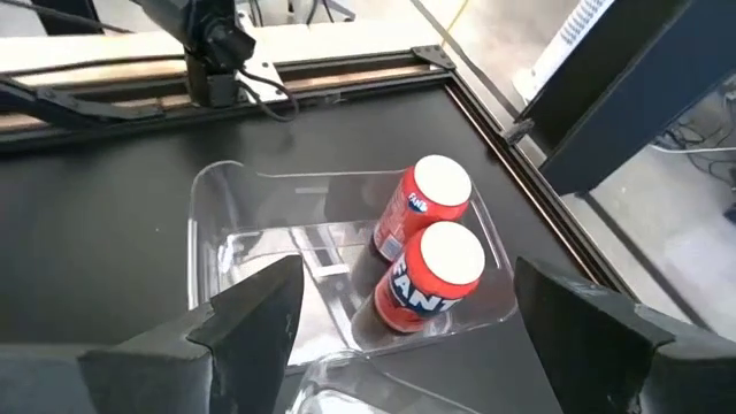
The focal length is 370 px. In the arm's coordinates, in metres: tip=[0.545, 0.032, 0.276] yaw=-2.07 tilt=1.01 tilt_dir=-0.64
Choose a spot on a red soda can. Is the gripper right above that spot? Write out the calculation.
Red soda can: pixel (430, 196)
Where the gripper would land: (317, 409)
Offset right in the picture: about 0.069 m
Offset up in the picture: about 0.147 m
Picture right, in the arm's axes = (cos(yaw), sin(yaw)) = (cos(-2.07), sin(-2.07)) = (-0.479, -0.878)
Picture up, in the arm's axes = (-sin(yaw), cos(yaw)) = (0.878, -0.479)
Move = offset right * picture right + offset up * picture up = 0.069 * (-0.479, -0.878) + 0.147 * (0.878, -0.479) = (0.096, -0.131) m
Target = tip + move = (0.545, 0.032) + (0.096, -0.131) = (0.641, -0.099) m
Length of the move = sqrt(0.096^2 + (-0.131)^2) = 0.162 m
Lined up (within 0.02 m)? 0.162 >= 0.02, so no
